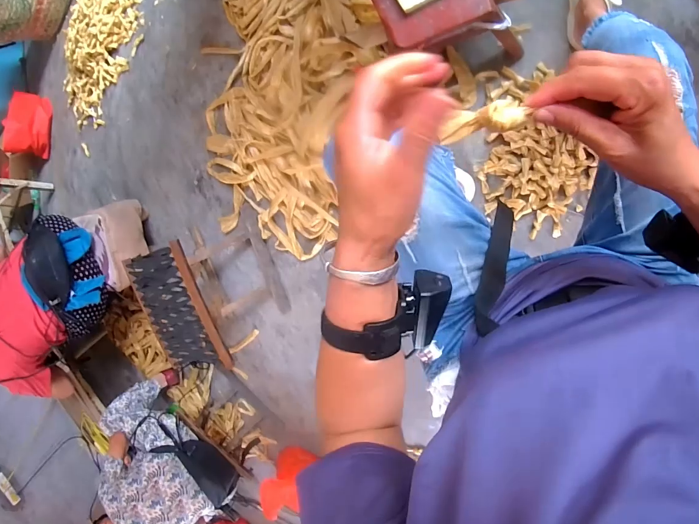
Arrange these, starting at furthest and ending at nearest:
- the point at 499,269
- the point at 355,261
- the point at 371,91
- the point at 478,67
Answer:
the point at 478,67, the point at 499,269, the point at 355,261, the point at 371,91

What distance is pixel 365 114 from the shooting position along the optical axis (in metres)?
0.214

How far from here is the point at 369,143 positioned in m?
0.216

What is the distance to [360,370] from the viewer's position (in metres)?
0.294

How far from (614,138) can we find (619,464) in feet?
0.612

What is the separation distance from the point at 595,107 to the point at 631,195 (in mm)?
205

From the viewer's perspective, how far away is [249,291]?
1161 millimetres

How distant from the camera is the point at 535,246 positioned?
0.810m

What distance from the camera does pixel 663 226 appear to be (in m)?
0.220

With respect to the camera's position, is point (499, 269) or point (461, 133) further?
point (499, 269)

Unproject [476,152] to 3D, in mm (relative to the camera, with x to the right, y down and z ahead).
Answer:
(277, -243, 768)

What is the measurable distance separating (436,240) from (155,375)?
1.634 m

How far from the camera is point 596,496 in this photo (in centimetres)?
12.8

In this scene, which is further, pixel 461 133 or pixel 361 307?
pixel 361 307

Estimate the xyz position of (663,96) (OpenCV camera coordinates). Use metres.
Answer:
(0.164, -0.090, 0.133)

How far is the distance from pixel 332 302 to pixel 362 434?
5.18 inches

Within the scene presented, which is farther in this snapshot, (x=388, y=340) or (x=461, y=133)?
(x=388, y=340)

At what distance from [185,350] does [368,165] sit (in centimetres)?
87.8

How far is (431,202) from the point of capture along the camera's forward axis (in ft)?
1.248

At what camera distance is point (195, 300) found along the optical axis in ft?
2.615

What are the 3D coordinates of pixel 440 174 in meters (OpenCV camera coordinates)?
(0.099, -0.097, 0.395)

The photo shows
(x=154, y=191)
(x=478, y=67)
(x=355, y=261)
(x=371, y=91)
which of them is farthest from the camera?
(x=154, y=191)

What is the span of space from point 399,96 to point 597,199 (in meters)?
0.317
